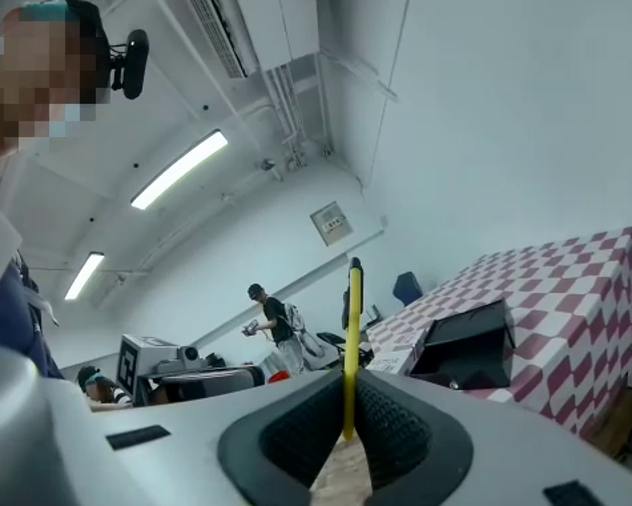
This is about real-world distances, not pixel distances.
(1) How far apart, point to point, are the point at <258, 151> and the point at <188, 236>? Tell me briefly.
Solution: About 2.06 meters apart.
(2) How far apart, point to point, are the point at <277, 112> and the point at <346, 248>? Tell me briefly.
Solution: About 2.04 meters apart.
(3) How far apart, point to point, are the point at <180, 282> and the point at <248, 229>? Tell me briefly.
Solution: About 1.60 meters apart.
